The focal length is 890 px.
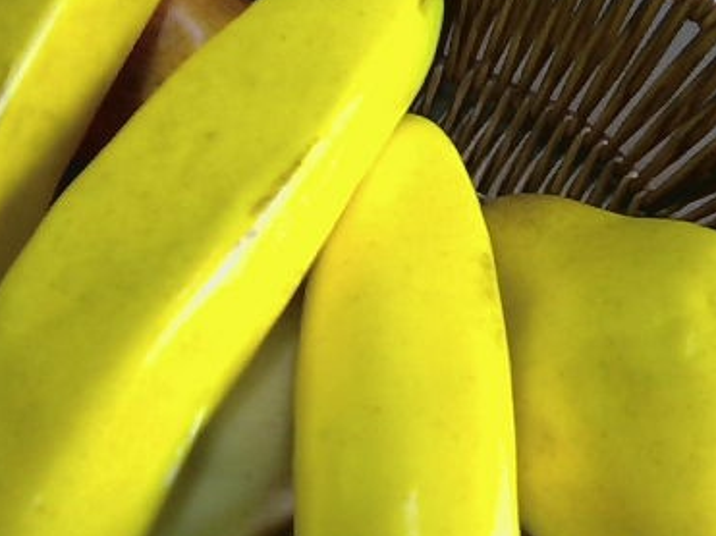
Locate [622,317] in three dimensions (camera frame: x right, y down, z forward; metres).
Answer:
(0.051, 0.009, 0.168)

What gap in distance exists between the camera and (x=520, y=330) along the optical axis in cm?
17.9

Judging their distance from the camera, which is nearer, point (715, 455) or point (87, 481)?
point (87, 481)

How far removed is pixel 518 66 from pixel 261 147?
0.10m

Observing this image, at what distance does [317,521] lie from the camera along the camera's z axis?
0.489 feet

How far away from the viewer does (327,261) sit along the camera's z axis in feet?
0.55

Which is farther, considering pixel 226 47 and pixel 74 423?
pixel 226 47

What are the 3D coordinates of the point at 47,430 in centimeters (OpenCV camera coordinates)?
(-4.7, 2.5, 14.1)

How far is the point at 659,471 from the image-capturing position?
164mm

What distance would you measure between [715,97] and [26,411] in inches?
6.45

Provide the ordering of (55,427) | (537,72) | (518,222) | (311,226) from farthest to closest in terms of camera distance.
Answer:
(537,72)
(518,222)
(311,226)
(55,427)

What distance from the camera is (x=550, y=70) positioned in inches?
9.08

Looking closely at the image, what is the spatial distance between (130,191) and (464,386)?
2.59 inches

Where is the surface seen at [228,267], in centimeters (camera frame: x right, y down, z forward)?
(-2.1, 0.0, 15.0)

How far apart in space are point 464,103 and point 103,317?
13.2cm

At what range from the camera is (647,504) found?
0.17 metres

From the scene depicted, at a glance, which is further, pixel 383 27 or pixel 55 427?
pixel 383 27

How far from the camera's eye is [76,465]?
5.55 inches

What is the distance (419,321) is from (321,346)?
0.02m

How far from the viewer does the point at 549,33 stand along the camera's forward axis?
22.5cm

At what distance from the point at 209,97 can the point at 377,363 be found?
57 millimetres

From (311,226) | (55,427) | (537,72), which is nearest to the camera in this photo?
(55,427)

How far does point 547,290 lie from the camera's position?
0.18m
